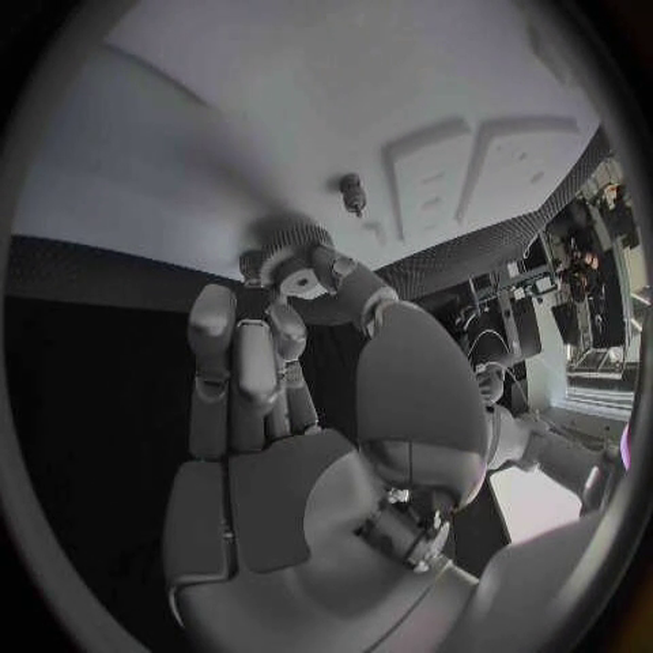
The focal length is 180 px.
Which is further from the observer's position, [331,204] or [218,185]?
[331,204]

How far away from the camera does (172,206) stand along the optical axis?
0.07 meters

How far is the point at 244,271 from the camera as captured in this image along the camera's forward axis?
0.456 feet

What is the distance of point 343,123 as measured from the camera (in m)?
0.06

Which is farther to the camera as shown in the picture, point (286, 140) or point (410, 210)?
point (410, 210)

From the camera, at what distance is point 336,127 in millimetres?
64

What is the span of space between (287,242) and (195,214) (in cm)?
6.1

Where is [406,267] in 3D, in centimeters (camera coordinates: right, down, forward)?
(13.7, -7.5, 27.2)

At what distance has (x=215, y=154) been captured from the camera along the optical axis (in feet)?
0.20

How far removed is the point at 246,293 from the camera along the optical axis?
0.22 meters

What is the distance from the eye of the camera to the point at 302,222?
125 mm

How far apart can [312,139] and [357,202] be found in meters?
0.04

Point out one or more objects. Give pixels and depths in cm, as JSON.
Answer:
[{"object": "gear", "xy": [283, 253], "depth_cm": 11.9}]

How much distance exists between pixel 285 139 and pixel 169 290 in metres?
0.17

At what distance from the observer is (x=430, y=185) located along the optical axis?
99 mm

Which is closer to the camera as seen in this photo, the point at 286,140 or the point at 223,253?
the point at 286,140

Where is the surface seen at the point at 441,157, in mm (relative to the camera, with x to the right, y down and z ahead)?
(70, -79, 76)

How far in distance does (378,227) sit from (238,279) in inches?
5.58
